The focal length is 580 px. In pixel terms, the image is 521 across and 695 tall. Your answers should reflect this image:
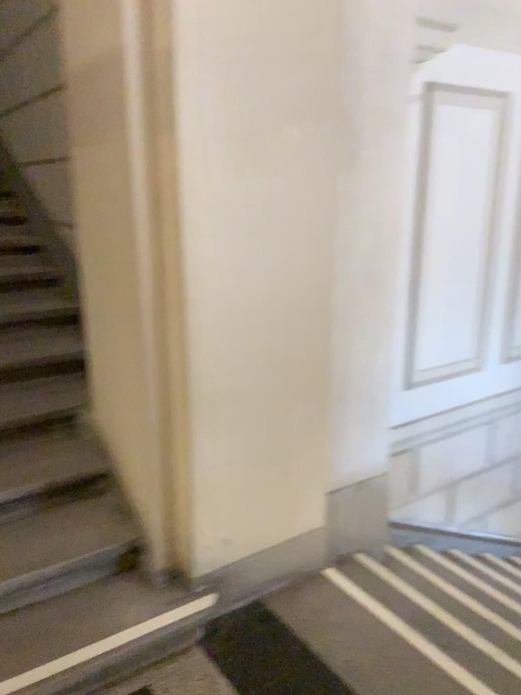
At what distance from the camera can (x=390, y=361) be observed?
259cm

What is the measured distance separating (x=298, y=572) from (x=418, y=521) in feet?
4.59

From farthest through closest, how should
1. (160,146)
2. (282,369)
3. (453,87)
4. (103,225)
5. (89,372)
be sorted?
(453,87)
(89,372)
(282,369)
(103,225)
(160,146)

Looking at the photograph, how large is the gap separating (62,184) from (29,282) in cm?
55

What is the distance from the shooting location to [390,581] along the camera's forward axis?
2.44 meters

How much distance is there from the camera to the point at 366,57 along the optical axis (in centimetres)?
208

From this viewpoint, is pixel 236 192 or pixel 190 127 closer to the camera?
pixel 190 127

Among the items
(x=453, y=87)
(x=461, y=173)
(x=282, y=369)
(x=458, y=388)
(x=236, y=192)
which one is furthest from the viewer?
(x=458, y=388)

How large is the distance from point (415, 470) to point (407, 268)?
116 centimetres

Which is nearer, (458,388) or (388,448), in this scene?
(388,448)

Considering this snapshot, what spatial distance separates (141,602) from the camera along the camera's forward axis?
6.15ft

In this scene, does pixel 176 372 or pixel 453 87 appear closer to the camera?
pixel 176 372

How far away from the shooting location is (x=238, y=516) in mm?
1994

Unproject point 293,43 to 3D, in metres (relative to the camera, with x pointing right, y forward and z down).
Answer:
(0.09, 1.71, -0.89)

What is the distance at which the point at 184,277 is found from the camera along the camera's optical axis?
1.67 metres

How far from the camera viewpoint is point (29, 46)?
3.13 metres

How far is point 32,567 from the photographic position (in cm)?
183

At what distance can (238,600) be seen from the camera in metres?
2.06

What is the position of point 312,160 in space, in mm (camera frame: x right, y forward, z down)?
(160, 1840, -586)

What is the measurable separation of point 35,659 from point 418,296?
7.35ft

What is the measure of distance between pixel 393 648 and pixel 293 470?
2.13 ft

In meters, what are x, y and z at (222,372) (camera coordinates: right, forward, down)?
(-0.12, 1.82, 0.08)

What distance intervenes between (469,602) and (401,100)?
208cm
